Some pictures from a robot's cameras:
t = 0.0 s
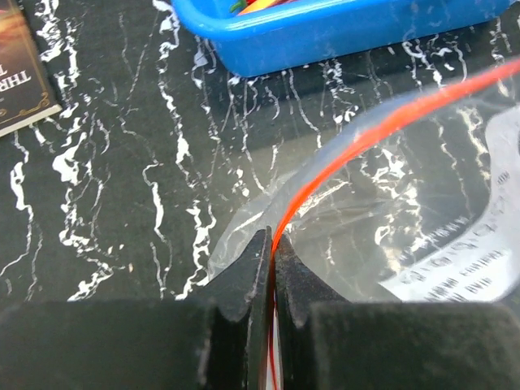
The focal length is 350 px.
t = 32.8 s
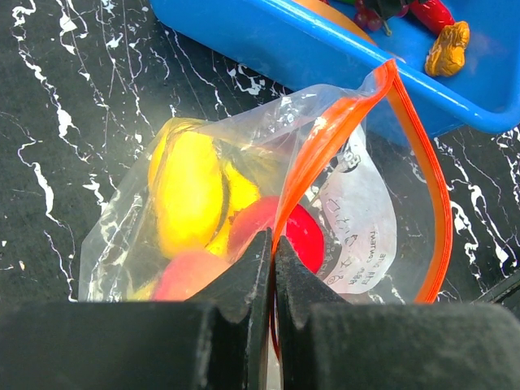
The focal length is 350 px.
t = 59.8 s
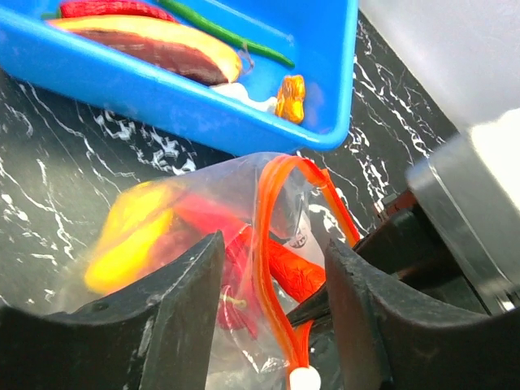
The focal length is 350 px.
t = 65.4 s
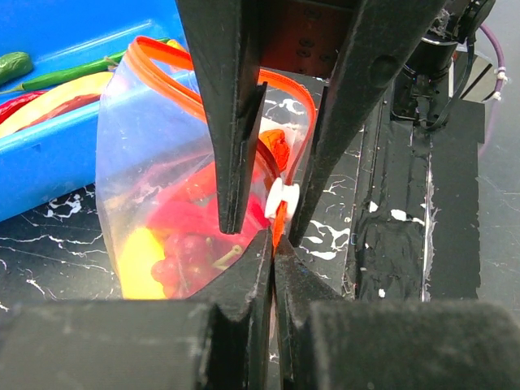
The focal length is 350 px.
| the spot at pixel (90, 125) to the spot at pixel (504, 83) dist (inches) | 19.6 |
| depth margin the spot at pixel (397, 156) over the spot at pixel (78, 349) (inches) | 15.0 |
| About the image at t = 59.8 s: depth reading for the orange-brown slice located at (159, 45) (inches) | 17.1 |
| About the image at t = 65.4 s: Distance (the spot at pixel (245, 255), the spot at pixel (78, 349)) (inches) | 3.4 |
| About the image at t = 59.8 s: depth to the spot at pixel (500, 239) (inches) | 3.5 |
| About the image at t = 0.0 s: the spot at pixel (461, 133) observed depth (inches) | 14.9 |
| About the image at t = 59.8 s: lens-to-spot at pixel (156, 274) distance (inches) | 3.9 |
